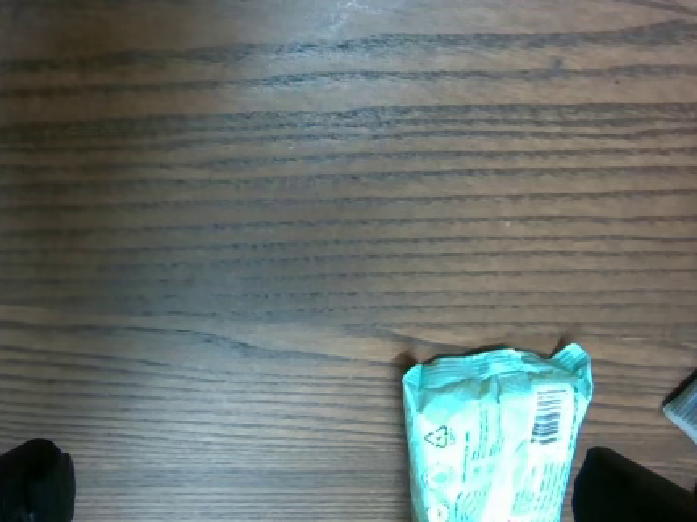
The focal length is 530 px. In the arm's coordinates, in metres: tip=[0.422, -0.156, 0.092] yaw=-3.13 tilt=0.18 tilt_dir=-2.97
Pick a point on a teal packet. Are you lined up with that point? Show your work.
Teal packet: pixel (496, 403)
Going straight down, the gripper lands at: (265, 267)
Gap right in the image ≈ 0.085 m
Gap up in the image ≈ -0.053 m
Image right, in the arm's axes = (cos(yaw), sin(yaw)) = (cos(-3.13), sin(-3.13)) = (-1.000, -0.012)
Image up, in the arm's axes = (-sin(yaw), cos(yaw)) = (0.012, -1.000)
Move = gap right × image right + gap up × image up = 0.085 × (-1.000, -0.012) + (-0.053) × (0.012, -1.000) = (-0.086, 0.052) m
New position = tip + move = (0.422, -0.156) + (-0.086, 0.052) = (0.336, -0.104) m
Length of the move = √((-0.086)² + 0.052²) = 0.100 m
Lined up (within 0.02 m)? 0.100 ≥ 0.02, so no
